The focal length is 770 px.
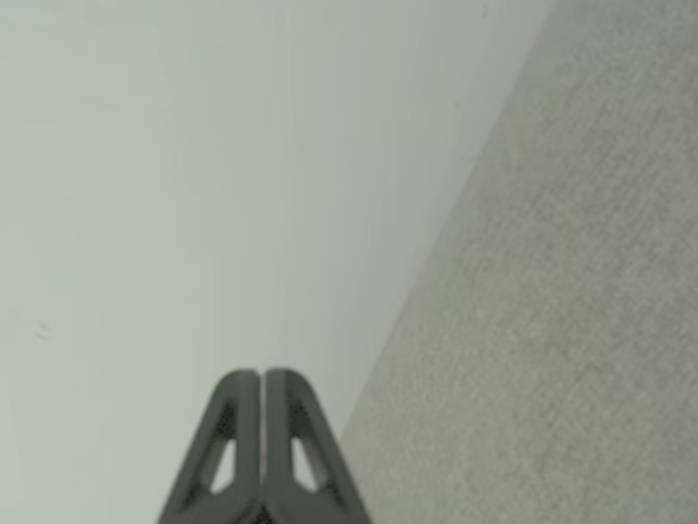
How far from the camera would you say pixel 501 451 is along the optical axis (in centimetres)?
29.4

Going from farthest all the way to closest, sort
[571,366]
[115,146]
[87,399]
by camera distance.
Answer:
[87,399]
[115,146]
[571,366]

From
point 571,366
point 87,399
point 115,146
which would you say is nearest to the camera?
point 571,366

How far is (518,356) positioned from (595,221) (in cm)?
5.8

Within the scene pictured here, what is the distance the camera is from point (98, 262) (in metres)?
0.661

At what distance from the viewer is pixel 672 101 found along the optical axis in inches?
10.37

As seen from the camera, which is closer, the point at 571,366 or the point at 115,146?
the point at 571,366

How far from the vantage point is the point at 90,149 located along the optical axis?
61.3cm

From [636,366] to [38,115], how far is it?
0.510m

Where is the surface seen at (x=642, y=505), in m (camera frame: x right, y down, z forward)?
(0.082, 0.069, 0.219)

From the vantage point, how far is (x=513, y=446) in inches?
11.27

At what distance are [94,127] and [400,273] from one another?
0.950 feet

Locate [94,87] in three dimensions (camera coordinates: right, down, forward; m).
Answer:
(-0.198, -0.137, 0.591)

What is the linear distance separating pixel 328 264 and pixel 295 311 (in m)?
0.056

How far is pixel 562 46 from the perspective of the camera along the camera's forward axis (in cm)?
35.6

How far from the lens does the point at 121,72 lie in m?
0.590

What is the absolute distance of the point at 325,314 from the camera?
712mm

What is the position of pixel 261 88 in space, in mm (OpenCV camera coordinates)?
(-70, -135, 609)

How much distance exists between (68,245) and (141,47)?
0.602 feet

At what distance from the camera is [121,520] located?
0.813 m

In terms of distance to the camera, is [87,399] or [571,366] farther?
[87,399]

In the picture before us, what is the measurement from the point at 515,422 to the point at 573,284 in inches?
2.17
